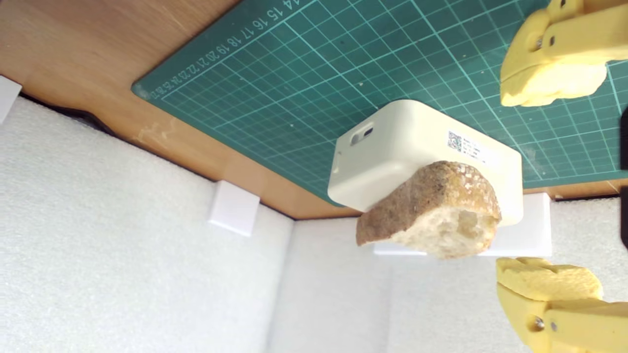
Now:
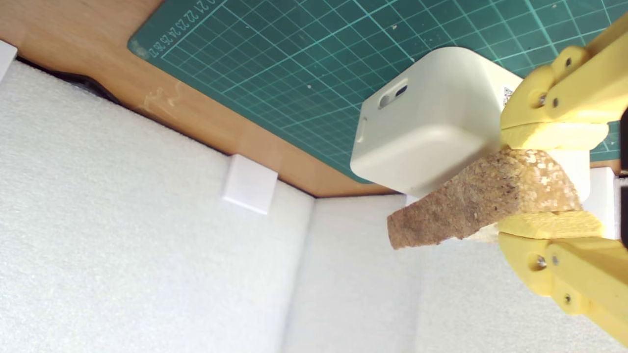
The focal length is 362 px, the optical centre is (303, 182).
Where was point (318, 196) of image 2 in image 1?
[297, 218]
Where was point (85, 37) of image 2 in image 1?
[91, 79]
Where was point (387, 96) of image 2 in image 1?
[357, 135]
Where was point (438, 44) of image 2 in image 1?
[396, 97]
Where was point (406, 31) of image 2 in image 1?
[370, 87]
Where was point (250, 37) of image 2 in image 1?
[243, 87]
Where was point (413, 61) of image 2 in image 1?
[377, 108]
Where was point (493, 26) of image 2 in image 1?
[437, 86]
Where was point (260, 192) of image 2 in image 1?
[244, 215]
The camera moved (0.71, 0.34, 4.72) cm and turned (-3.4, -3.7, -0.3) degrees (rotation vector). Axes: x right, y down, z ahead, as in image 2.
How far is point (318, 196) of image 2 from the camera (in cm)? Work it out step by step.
Same point in image 1: (297, 218)
Lens distortion: small
Corrected for the turn = (297, 218) rotated by (3.4, 3.7, 0.3) degrees = (320, 196)
Disparity in x = 320 - 318 = 2 px, too small to triangulate
Depth by eye ~ 61.6 cm
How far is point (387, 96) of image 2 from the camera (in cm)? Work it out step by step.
Same point in image 1: (357, 135)
Lens distortion: small
Corrected for the turn = (357, 135) rotated by (3.4, 3.7, 0.3) degrees = (382, 113)
Disparity in y = 113 - 96 = 17 px
Pixels from centre = 113 - 182 = -69 px
Depth = (focal length * move down - pixels from centre * move ahead) / disparity = (362 * 0.34 - (-69) * 4.72) / 17 = (123.08 - (-325.68)) / 17 = 448.76 / 17 = 26.4 cm
